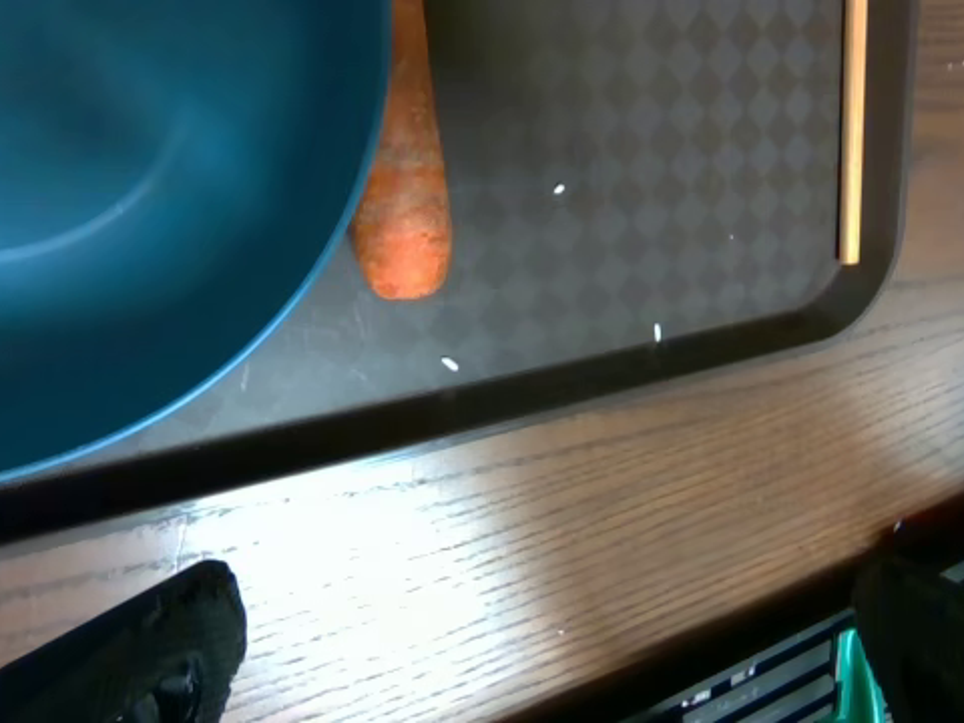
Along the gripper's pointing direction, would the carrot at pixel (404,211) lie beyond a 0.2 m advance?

No

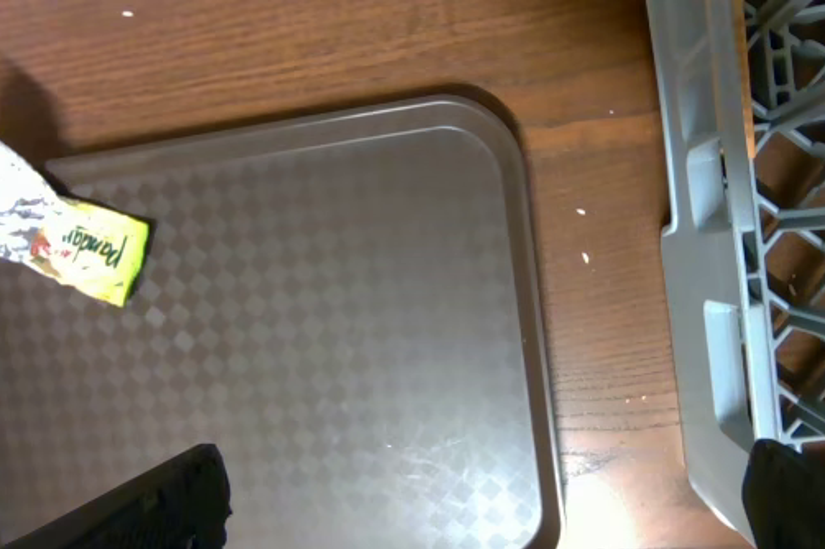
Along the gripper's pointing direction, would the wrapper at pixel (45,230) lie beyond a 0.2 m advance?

Yes

